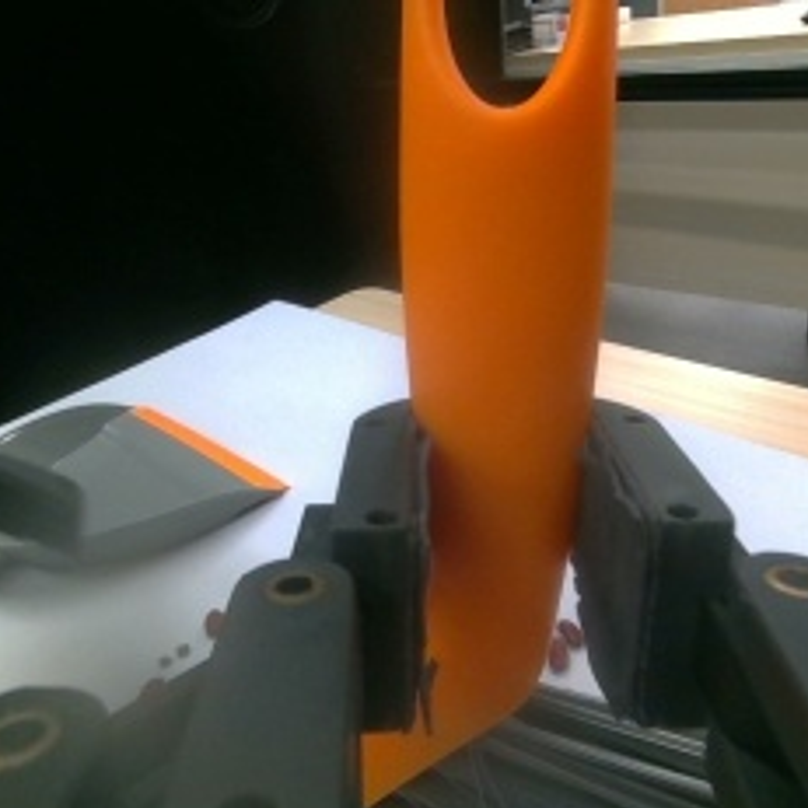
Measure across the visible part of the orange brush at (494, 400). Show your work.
Actual size ≈ 2.1 cm
Opposite edges: (411, 396), (589, 405)
Size in the image = √((589 − 411)² + (405 − 396)²) = 178 px
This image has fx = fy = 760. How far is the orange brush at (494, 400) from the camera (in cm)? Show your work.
Depth = focal length × actual size / size in the image = 760 × 2.1 / 178 = 9.0 cm
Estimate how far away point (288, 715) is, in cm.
5.3
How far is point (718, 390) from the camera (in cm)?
49.1
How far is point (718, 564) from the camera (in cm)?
7.2
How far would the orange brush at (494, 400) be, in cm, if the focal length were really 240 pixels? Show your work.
Depth = focal length × actual size / size in the image = 240 × 2.1 / 178 = 2.8 cm
